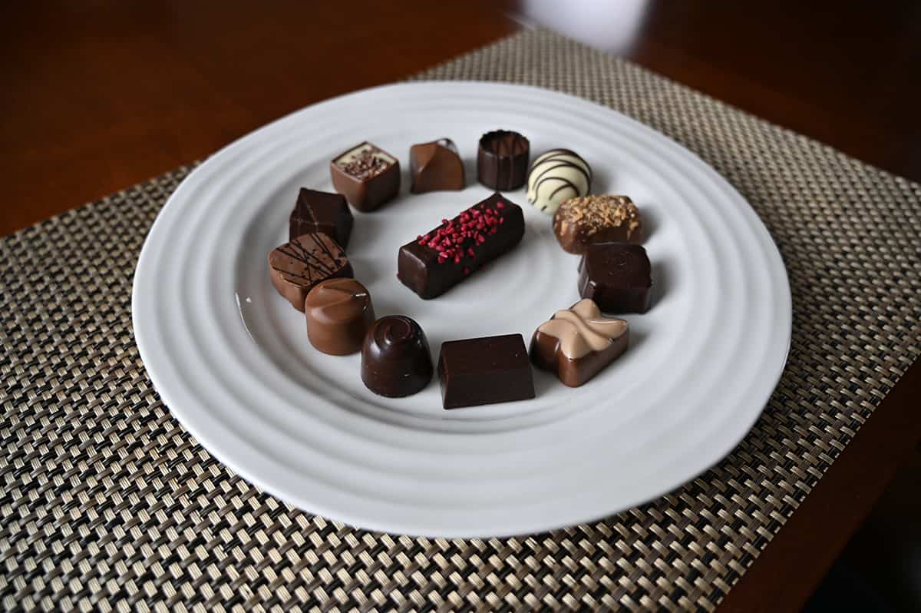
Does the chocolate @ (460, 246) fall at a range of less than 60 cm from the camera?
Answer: Yes
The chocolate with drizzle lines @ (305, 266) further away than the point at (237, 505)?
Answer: Yes
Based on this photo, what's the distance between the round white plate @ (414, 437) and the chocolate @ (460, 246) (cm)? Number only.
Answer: 9.8
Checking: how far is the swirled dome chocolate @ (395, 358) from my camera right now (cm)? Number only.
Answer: 38.0
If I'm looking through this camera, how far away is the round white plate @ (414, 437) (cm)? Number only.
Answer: 36.7
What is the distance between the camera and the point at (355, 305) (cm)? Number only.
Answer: 39.8
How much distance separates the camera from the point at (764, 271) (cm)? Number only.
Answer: 42.2
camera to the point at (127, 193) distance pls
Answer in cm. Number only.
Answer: 47.8
